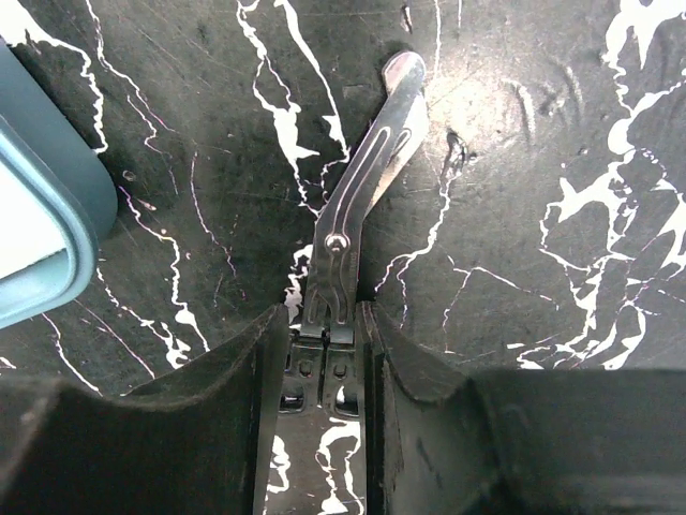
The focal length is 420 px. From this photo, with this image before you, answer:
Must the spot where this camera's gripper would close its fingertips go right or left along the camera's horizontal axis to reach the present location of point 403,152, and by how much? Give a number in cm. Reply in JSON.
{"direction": "right", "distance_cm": 2.5}

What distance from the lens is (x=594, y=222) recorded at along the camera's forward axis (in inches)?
5.13

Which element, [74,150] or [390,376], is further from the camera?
[74,150]

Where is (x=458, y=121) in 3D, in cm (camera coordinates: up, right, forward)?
(3.7, 3.0, 11.2)

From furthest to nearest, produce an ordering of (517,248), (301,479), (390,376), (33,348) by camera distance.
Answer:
(301,479) → (33,348) → (517,248) → (390,376)

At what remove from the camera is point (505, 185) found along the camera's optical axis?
4.83 inches

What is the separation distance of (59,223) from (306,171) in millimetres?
62

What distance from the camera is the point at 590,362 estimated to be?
168mm

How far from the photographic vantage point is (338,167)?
0.119 metres

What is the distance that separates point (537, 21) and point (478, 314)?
0.093 meters

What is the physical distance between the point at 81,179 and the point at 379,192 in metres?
0.078

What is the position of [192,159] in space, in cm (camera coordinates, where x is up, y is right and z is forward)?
(2.9, -4.2, 11.7)

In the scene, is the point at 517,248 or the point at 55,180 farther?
the point at 517,248

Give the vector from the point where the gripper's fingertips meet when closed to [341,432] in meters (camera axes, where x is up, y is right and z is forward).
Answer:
(-0.063, 0.007, 0.046)

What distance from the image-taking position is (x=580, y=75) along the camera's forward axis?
105mm

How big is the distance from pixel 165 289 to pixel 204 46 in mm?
80

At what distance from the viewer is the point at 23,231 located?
12.4cm

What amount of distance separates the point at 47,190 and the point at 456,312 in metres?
0.126

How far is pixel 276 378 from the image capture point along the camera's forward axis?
0.112m

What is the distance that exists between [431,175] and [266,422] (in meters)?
0.079

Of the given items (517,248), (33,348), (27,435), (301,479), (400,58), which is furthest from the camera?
(301,479)

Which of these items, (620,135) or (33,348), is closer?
(620,135)

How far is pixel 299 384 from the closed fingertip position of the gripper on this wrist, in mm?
39

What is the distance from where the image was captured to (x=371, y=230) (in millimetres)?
131

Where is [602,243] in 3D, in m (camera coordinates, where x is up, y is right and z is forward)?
(0.006, 0.083, 0.135)

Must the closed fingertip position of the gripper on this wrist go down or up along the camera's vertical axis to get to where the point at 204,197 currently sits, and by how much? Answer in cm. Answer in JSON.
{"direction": "up", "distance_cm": 3.6}

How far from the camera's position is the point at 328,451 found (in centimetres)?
20.4
